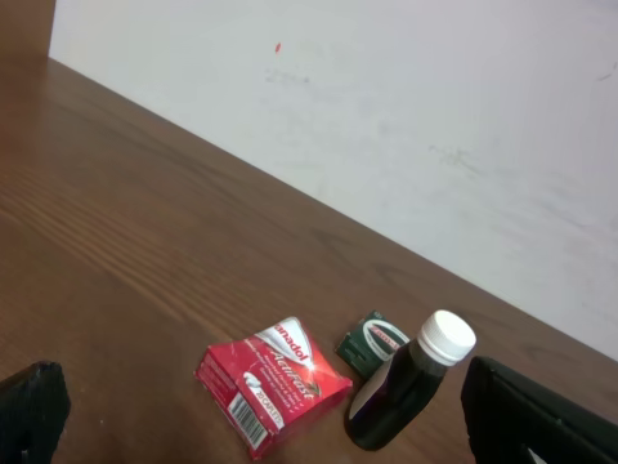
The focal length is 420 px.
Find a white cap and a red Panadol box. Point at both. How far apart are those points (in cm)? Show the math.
White cap: at (446, 335), depth ≈ 25.8 cm
Red Panadol box: at (273, 384), depth ≈ 26.8 cm
Gap across the image ≈ 11.2 cm
Depth gap = 26.8 - 25.8 = 1.0 cm
Straight-line distance = √(gap across the image² + depth gap²) = √(11.2² + 1.0²) = 11.2 cm
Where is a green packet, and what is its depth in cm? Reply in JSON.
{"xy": [368, 347], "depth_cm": 35.6}
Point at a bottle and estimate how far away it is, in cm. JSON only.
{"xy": [397, 392], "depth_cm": 27.5}
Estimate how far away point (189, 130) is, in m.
0.669
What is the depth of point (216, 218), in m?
0.485
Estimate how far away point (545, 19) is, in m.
0.456
